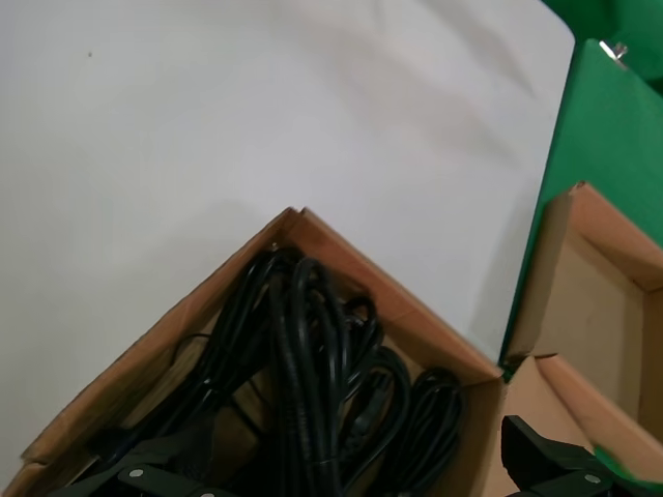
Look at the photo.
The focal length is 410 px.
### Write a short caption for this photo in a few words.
Bundled black cables in an open box

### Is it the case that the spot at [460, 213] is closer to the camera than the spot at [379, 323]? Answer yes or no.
no

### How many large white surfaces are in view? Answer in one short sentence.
There is one large white surface.

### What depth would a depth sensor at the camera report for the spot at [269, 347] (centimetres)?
around 23.6 cm

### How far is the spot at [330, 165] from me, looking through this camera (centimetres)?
around 36.0 cm

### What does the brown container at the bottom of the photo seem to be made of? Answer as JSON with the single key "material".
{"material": "cardboard"}

